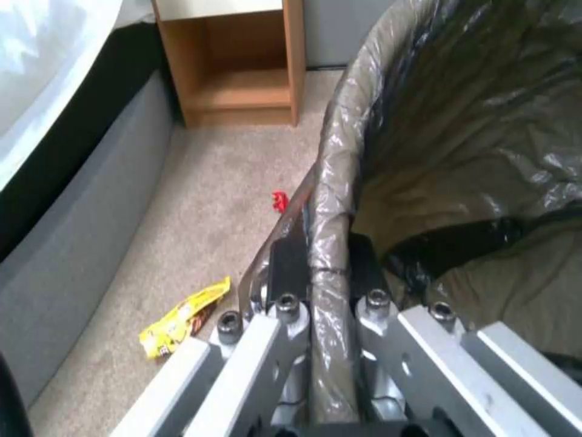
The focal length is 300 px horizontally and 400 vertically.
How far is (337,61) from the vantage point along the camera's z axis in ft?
3.78

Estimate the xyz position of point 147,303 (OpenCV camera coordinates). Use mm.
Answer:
(-310, 131, 646)

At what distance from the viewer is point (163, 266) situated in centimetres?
69.9

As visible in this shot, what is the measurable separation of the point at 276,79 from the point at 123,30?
0.48m

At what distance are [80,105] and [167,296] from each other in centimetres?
34.1

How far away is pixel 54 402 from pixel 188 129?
2.262 ft

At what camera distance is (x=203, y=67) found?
1.09 m

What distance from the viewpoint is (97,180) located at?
636mm

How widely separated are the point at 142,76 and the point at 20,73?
1.244ft

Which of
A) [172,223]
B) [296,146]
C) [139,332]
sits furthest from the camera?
[296,146]

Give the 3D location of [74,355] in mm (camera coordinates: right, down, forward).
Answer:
(-426, 196, 585)

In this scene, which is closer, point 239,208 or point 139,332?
point 139,332

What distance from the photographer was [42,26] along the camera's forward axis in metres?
0.46

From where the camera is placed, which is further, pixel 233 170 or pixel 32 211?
pixel 233 170

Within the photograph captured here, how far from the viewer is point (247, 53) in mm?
1157

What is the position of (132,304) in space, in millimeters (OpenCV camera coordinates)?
(-343, 134, 648)

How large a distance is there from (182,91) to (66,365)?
65.6cm

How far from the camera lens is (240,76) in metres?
1.08

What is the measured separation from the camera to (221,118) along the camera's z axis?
101.5 centimetres

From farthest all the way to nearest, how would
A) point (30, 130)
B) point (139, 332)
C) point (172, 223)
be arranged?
point (172, 223) → point (139, 332) → point (30, 130)

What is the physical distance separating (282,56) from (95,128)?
70.2 cm

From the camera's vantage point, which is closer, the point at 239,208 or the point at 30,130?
the point at 30,130

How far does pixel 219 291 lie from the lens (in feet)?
2.02
